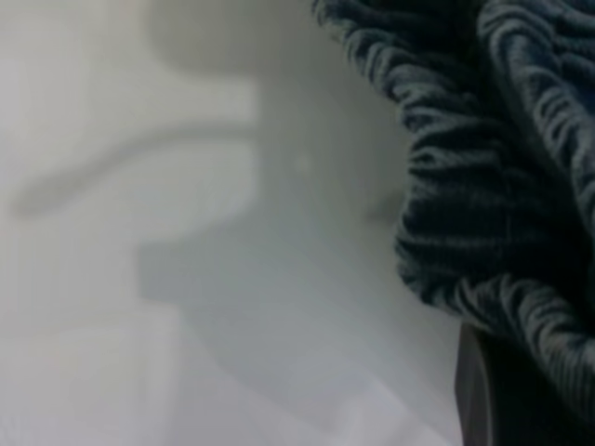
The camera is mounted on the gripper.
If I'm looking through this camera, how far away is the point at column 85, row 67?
0.247 m
